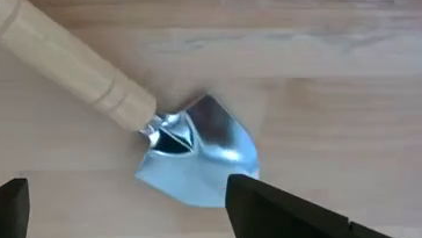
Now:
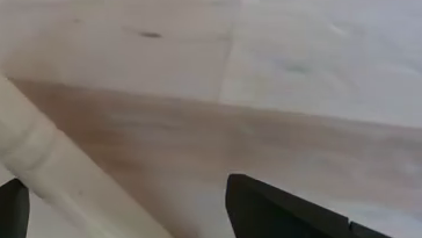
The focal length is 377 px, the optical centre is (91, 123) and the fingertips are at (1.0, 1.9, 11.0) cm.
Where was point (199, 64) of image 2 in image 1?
out of view
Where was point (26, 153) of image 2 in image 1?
out of view
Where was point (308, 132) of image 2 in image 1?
out of view
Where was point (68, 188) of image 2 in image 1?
[34, 44]
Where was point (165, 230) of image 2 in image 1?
[122, 73]
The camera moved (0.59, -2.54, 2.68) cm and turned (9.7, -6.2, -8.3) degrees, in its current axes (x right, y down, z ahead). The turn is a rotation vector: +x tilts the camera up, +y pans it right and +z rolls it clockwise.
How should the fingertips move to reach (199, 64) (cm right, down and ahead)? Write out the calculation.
In image 1: out of view, so can't triangulate
Depth ≈ 10.5 cm
Right of the camera = (x − centre x) × depth ÷ focal length = (199 − 91) × 10.5 ÷ 377 = 3.0 cm
Down from the camera = (y − centre y) × depth ÷ focal length = (64 − 123) × 10.5 ÷ 377 = -1.6 cm
Offset = (right, down, depth) − fingertips = (3.0, -1.6, 10.5) − (1.0, 1.9, 11.0) = (2.0, -3.5, -0.5) cm
If I closed now, would that point be between the fingertips? no
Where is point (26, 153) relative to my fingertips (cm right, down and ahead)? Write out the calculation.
In image 1: out of view, so can't triangulate
Depth ≈ 10.1 cm
Right of the camera = (x − centre x) × depth ÷ focal length = (26 − 91) × 10.1 ÷ 377 = -1.7 cm
Down from the camera = (y − centre y) × depth ÷ focal length = (153 − 123) × 10.1 ÷ 377 = 0.8 cm
Offset = (right, down, depth) − fingertips = (-1.7, 0.8, 10.1) − (1.0, 1.9, 11.0) = (-2.7, -1.1, -0.9) cm
If I closed now, would that point be between the fingertips? maybe
